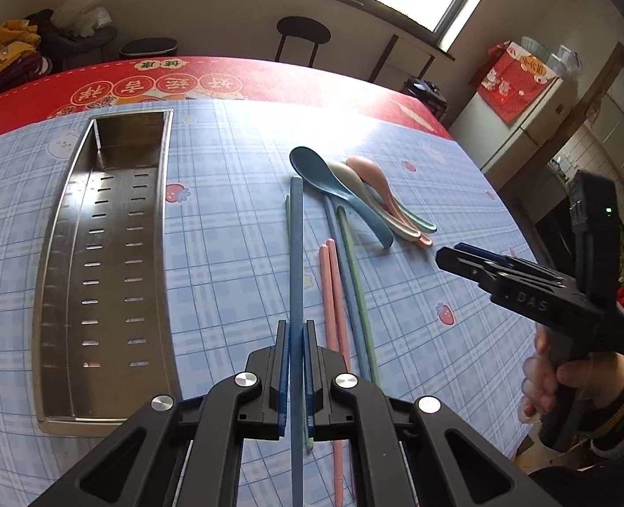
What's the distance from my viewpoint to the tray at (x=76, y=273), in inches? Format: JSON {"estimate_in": 5.9}
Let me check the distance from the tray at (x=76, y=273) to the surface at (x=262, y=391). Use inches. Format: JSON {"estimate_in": 7.3}
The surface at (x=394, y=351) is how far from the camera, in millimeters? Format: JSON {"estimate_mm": 223}
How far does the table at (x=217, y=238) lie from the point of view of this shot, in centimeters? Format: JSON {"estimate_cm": 21.7}
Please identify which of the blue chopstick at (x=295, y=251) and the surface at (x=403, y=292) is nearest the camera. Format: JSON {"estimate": "blue chopstick at (x=295, y=251)"}
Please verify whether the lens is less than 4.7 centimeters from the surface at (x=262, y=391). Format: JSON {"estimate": false}
